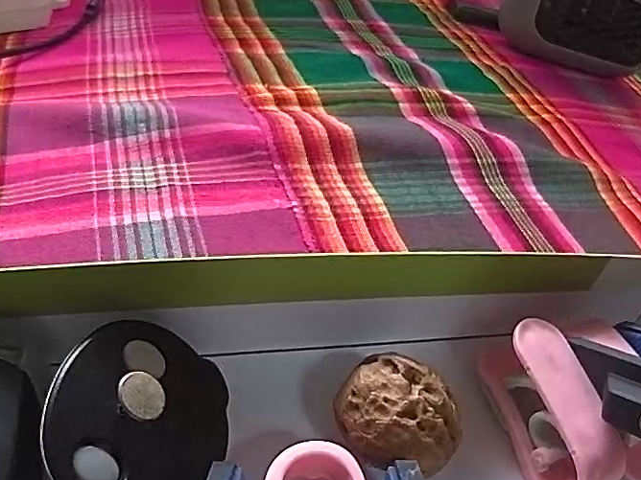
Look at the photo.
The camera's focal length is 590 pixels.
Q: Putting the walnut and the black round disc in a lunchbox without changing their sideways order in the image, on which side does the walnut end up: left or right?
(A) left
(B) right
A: B
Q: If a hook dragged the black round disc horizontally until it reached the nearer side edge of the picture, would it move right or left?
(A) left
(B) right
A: A
